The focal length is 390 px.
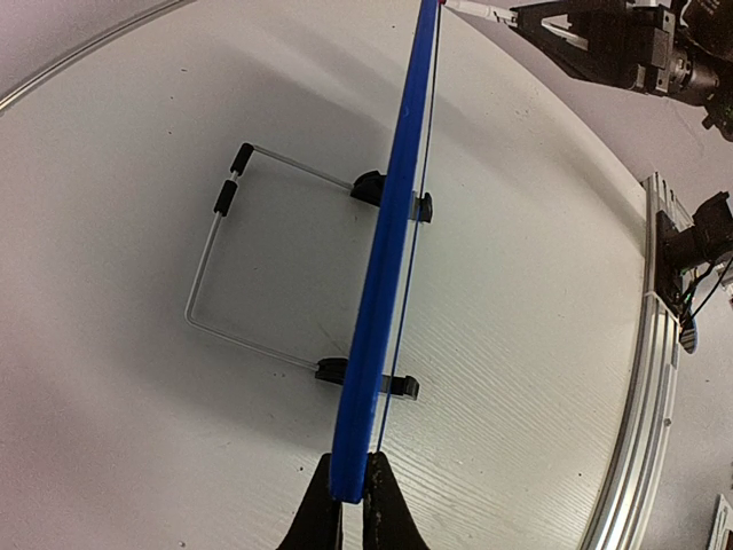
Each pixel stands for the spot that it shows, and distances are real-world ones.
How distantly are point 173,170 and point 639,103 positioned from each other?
72.2cm

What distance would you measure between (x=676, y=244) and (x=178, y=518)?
27.89 inches

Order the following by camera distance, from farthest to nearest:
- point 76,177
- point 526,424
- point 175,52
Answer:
point 175,52
point 526,424
point 76,177

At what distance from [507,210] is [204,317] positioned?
324 mm

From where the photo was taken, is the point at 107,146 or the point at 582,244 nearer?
the point at 107,146

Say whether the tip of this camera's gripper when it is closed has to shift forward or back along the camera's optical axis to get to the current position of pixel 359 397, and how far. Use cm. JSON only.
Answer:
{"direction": "back", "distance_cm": 2.9}

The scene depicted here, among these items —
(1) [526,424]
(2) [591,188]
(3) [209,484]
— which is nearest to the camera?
(3) [209,484]

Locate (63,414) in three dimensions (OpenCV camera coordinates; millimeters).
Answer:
(-193, 96, 194)

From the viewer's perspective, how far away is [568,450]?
0.316 m

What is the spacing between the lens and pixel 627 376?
385mm

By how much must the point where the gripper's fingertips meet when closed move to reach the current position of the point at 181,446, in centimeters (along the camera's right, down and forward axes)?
(-11.4, 6.3, 12.3)

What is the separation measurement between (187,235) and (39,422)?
175 millimetres

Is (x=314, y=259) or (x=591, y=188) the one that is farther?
(x=591, y=188)

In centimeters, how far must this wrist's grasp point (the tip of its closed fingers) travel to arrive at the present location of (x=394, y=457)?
19.2

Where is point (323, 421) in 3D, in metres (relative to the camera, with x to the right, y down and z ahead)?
(-0.023, 0.106, 0.256)

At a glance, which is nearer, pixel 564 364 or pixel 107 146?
pixel 107 146

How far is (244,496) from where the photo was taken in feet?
0.714

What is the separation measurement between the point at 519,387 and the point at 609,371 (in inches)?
6.09

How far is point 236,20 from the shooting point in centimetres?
38.2

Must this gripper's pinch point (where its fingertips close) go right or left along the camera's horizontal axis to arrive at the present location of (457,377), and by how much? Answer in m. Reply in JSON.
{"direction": "right", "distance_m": 0.082}

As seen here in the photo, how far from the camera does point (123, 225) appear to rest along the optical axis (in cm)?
25.6

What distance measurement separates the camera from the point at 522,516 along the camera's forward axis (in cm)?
27.4

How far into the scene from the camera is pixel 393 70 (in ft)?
1.417

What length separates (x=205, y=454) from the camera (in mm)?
220

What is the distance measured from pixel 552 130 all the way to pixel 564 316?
311 mm

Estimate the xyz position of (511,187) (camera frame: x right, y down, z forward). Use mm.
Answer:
(179, -93, 421)

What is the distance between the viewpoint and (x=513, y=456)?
0.965 ft
